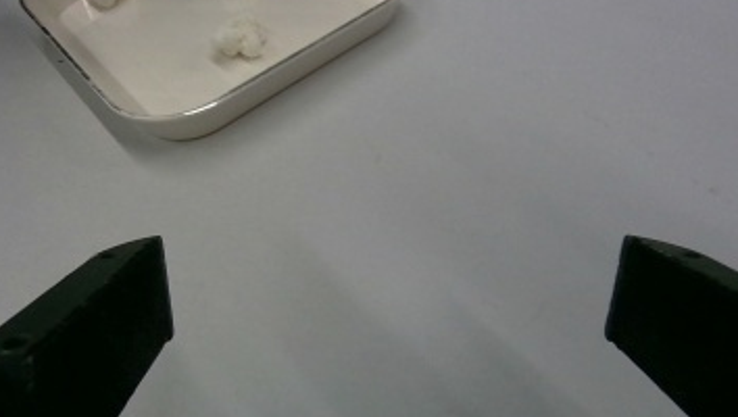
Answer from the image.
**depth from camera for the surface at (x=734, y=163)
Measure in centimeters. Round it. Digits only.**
17

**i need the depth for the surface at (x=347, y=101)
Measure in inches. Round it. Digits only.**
8

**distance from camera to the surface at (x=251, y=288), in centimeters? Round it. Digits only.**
14

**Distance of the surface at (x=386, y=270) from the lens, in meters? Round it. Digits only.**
0.15

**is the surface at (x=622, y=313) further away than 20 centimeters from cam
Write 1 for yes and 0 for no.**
0

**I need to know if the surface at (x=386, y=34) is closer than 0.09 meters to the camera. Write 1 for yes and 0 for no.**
0

